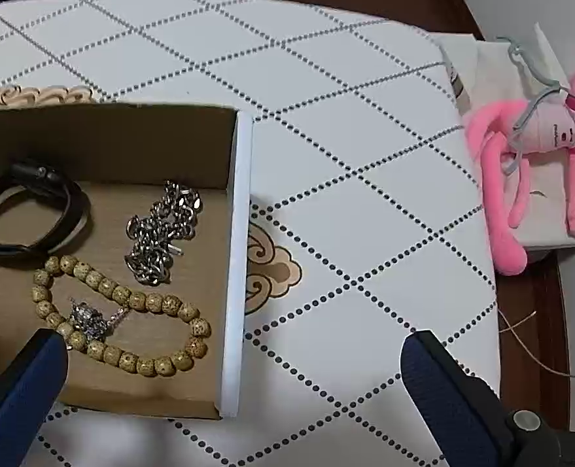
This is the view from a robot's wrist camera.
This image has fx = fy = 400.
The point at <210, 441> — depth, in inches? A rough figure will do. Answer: 7 in.
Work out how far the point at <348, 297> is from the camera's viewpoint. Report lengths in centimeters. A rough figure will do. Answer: 21 cm.
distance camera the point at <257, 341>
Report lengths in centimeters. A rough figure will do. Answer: 20 cm.
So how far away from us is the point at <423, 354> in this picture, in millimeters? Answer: 96 mm.
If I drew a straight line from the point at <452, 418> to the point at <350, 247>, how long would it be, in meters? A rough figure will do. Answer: 0.15 m.
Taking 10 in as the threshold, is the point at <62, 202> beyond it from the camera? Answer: No.
